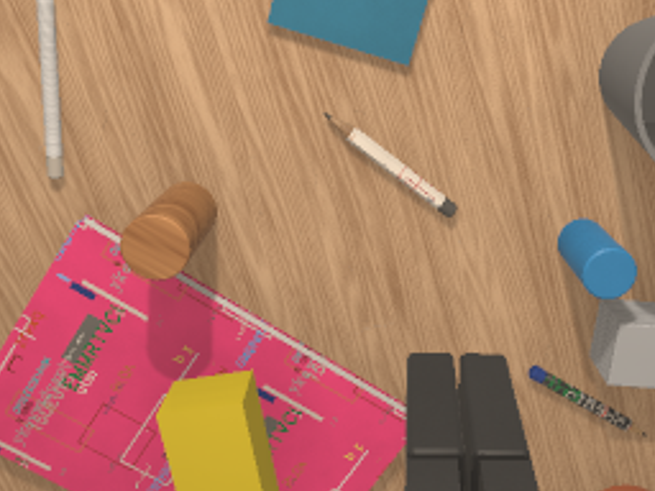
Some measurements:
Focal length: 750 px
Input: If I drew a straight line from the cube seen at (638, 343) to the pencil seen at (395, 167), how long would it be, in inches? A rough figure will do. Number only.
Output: 7
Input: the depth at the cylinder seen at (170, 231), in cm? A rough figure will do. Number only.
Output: 37
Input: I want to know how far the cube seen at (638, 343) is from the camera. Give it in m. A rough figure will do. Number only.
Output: 0.41
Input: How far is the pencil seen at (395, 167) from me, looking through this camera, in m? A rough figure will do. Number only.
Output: 0.42
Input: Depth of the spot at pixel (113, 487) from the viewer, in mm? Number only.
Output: 485
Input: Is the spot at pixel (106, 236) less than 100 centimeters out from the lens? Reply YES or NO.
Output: YES
